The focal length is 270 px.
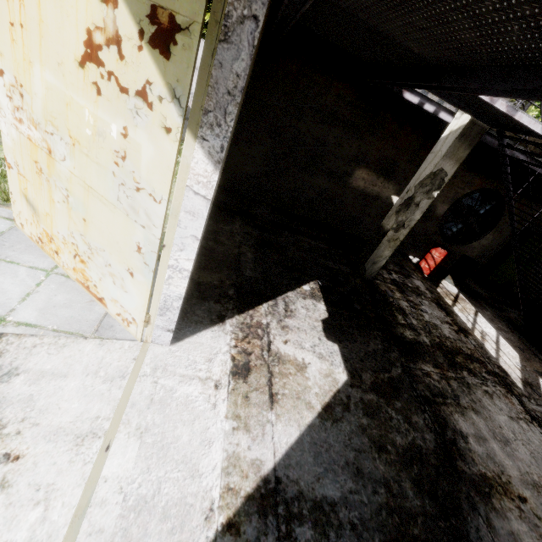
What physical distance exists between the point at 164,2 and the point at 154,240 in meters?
1.72

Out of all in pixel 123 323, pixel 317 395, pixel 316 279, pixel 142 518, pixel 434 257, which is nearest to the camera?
pixel 142 518

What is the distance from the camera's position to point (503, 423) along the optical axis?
190 inches

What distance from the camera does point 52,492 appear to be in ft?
7.07

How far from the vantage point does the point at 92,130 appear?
2.49m

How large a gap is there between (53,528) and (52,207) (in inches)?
125

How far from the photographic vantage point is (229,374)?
11.5 feet

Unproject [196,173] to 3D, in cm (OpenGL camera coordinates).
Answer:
(-62, 81, -223)

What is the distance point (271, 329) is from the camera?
14.6 ft

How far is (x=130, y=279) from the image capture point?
2996 mm

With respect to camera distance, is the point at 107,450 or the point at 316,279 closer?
the point at 107,450

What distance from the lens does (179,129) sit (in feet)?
6.60

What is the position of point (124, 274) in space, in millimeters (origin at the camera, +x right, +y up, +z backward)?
(-1642, -43, -3029)

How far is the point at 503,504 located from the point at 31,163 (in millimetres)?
7346

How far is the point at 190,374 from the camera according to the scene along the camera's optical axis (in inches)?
130

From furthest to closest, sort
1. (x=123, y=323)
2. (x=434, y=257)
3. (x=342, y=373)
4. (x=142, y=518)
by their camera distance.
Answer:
1. (x=434, y=257)
2. (x=342, y=373)
3. (x=123, y=323)
4. (x=142, y=518)

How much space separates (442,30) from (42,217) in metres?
4.84

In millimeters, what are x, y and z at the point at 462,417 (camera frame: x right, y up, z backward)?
(3235, -2464, -4570)

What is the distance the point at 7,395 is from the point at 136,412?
4.06 feet

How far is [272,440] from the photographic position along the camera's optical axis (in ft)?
10.1

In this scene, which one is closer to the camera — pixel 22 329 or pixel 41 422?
pixel 41 422

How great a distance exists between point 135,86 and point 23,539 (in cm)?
341

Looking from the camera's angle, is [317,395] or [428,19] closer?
[428,19]
